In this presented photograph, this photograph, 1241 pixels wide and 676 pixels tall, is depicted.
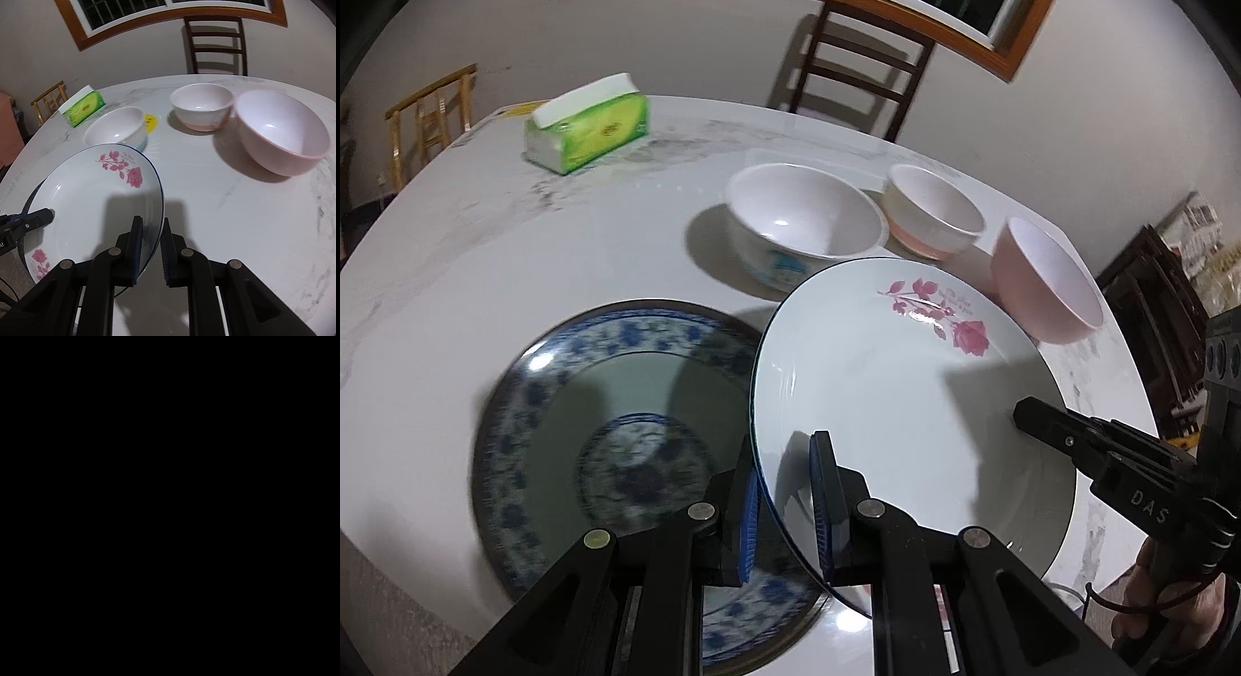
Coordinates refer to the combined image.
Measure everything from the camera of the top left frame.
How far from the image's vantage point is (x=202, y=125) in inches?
9.85

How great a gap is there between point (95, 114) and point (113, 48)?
0.859 metres

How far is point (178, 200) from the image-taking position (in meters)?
0.208

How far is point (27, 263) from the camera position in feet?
0.305

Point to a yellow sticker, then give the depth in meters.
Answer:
(151, 121), 0.341 meters

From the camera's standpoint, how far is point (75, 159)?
174mm

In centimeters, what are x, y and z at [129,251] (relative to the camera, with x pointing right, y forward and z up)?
(-1.9, 7.3, -4.4)

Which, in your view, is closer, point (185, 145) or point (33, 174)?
point (185, 145)

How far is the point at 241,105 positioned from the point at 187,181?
136 mm

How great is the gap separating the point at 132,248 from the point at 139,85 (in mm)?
565

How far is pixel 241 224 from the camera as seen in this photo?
17.0cm

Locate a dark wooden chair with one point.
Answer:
(216, 44)

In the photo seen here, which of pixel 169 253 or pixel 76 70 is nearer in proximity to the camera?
pixel 169 253

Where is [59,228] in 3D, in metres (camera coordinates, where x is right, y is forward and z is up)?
(-0.125, 0.144, -0.070)

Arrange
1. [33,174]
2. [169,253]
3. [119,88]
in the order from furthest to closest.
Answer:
[119,88], [33,174], [169,253]

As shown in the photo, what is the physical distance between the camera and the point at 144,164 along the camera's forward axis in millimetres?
145

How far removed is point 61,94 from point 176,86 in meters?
1.274

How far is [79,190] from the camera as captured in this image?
16.9cm

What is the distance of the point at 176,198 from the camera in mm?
210
